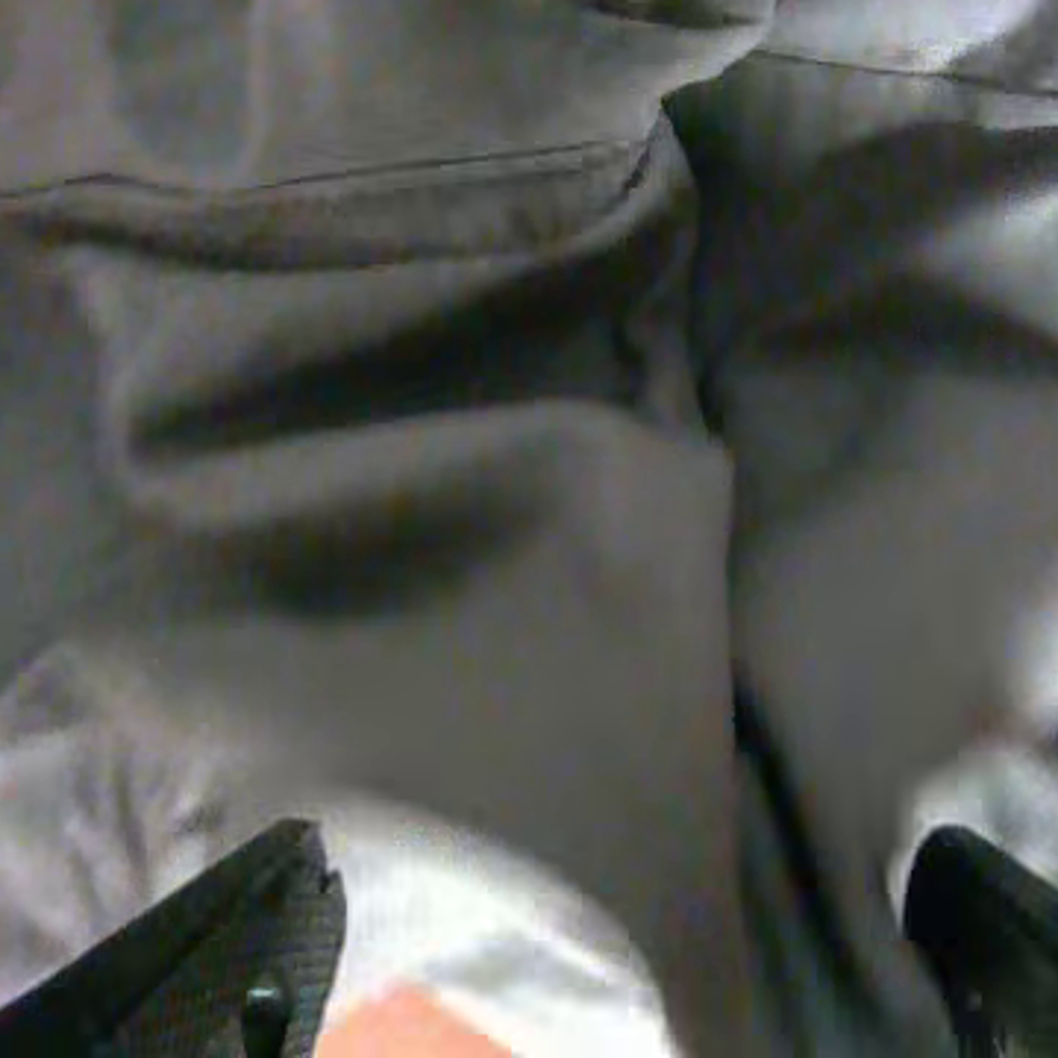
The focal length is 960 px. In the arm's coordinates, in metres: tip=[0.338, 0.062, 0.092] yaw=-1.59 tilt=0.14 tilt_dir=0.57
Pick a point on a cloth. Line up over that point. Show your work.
Cloth: at (606, 424)
Going straight down, the gripper lands at: (660, 551)
Offset right in the picture ≈ -0.010 m
Offset up in the picture ≈ 0.027 m
Picture right, in the arm's axes = (cos(yaw), sin(yaw)) = (cos(-1.59), sin(-1.59)) = (-0.019, -1.000)
Picture up, in the arm's axes = (-sin(yaw), cos(yaw)) = (1.000, -0.019)
Move = offset right · picture right + offset up · picture up = -0.010 · (-0.019, -1.000) + 0.027 · (1.000, -0.019) = (0.027, 0.009) m
Target = tip + move = (0.338, 0.062) + (0.027, 0.009) = (0.365, 0.071) m
Length of the move = √(0.027² + 0.009²) = 0.028 m
Lined up already (within 0.02 m)? 0.028 ≥ 0.02, so no
